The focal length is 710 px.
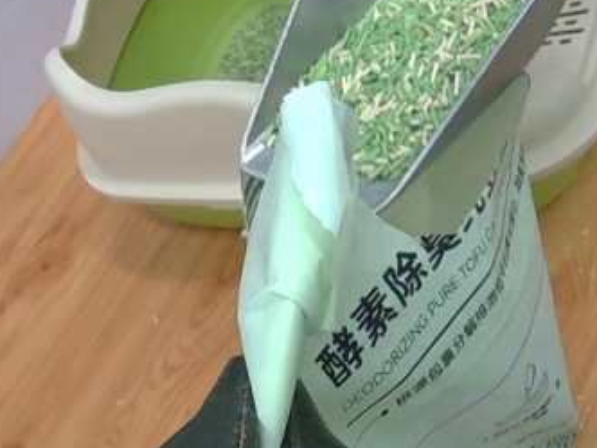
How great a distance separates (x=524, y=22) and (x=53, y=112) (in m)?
0.60

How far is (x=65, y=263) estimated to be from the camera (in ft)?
1.91

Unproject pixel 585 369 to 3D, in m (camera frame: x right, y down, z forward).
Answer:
(0.152, 0.077, 0.371)

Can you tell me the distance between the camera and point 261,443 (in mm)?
97

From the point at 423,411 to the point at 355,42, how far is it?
0.12m

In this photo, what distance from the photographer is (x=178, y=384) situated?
46.9 centimetres

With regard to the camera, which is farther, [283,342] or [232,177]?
[232,177]

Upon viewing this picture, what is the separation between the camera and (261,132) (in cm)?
21.3

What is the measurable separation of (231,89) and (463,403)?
9.23 inches

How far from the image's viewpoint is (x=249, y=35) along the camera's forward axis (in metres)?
0.63

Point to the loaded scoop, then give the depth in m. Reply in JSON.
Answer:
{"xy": [432, 29], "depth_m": 0.219}

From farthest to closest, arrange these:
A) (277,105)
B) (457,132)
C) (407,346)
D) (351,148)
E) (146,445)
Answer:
(146,445)
(277,105)
(457,132)
(407,346)
(351,148)

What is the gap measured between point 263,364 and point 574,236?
0.34 meters

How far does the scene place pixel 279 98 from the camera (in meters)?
0.22

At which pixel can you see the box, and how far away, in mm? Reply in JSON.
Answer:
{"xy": [157, 128], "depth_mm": 413}

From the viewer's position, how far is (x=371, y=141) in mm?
200

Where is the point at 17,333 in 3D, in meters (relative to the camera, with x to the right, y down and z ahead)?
(-0.231, 0.090, 0.560)

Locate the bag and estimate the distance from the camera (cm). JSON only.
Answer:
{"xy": [450, 353], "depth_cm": 18.4}

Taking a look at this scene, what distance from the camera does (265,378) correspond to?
0.11 meters

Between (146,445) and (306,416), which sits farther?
(146,445)
